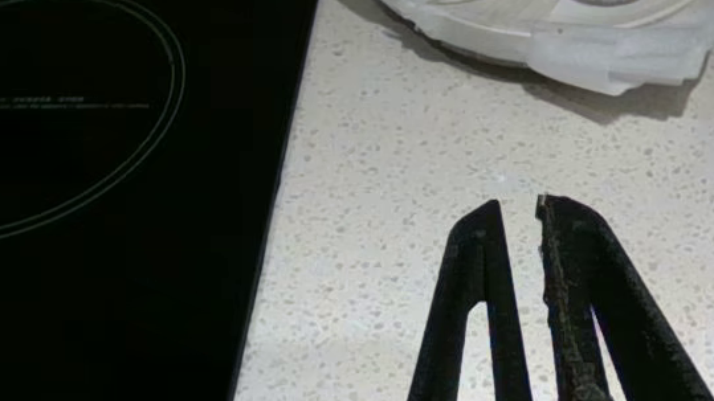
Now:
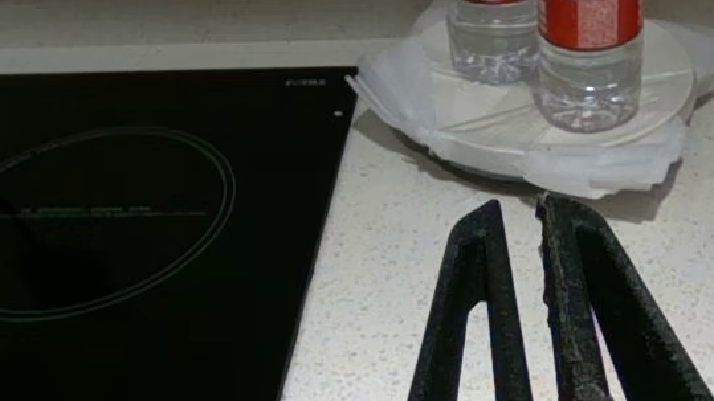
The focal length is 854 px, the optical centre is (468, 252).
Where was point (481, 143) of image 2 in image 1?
[478, 21]
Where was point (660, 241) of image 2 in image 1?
[689, 144]
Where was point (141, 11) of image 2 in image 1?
out of view
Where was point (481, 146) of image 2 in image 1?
[478, 24]
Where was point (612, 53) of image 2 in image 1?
out of view
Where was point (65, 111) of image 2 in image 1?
out of view
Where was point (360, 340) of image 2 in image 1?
[337, 271]
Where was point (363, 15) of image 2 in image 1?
out of view
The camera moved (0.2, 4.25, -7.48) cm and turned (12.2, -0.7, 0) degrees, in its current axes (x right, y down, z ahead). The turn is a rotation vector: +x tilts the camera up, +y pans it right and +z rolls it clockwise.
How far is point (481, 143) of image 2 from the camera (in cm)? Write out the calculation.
In image 1: (478, 21)
Lens distortion: small
Without the rotation = (478, 21) rotated by (-12.2, 0.7, 0) degrees = (488, 208)
Parallax in y = 208 - 143 = 65 px
Pixels from centre = 208 - 252 = -44 px
Depth = (focal length * move down - pixels from centre * move ahead) / parallax = (854 * 4.25 - (-44) * (-7.48)) / 65 = (3629.5 - 329.12) / 65 = 3300.38 / 65 = 50.8 cm
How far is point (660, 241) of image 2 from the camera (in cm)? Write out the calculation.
In image 1: (689, 144)
Lens distortion: small
Without the rotation = (689, 144) rotated by (-12.2, 0.7, 0) degrees = (699, 327)
Parallax in y = 327 - 241 = 86 px
Pixels from centre = 327 - 252 = 75 px
Depth = (focal length * move down - pixels from centre * move ahead) / parallax = (854 * 4.25 - 75 * (-7.48)) / 86 = (3629.5 - (-561)) / 86 = 4190.5 / 86 = 48.7 cm
